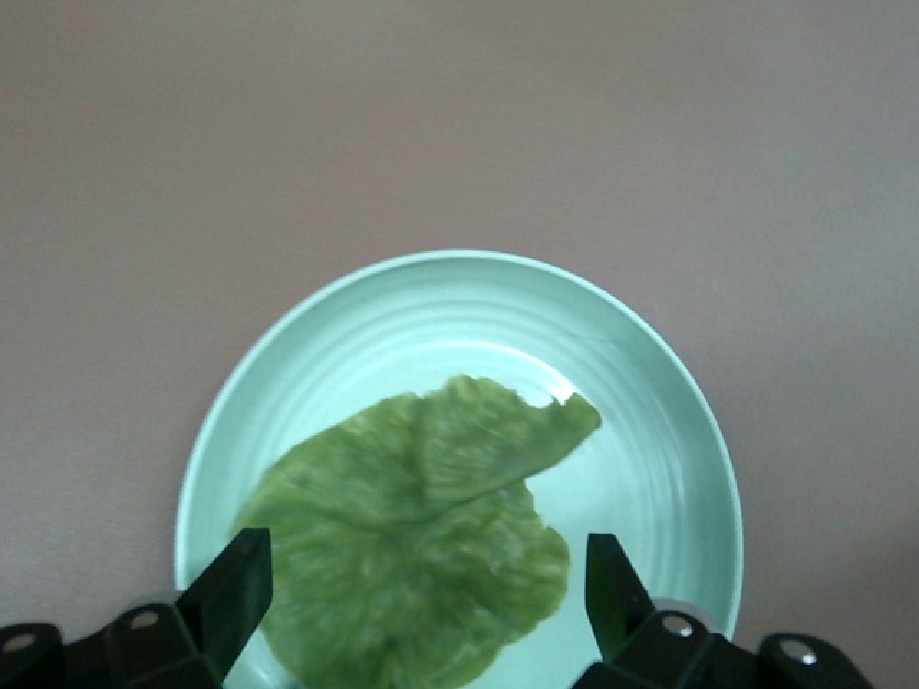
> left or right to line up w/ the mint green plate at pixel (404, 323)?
left
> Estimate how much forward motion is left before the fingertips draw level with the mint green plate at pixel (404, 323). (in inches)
2.3
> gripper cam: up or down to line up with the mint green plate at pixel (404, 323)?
up
